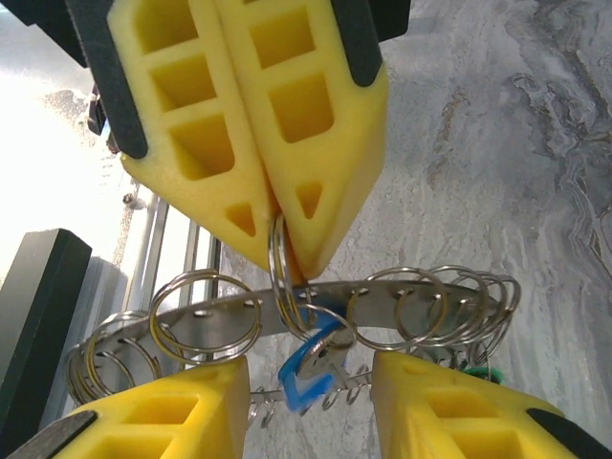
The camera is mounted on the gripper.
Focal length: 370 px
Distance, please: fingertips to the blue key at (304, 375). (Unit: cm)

0.2 centimeters

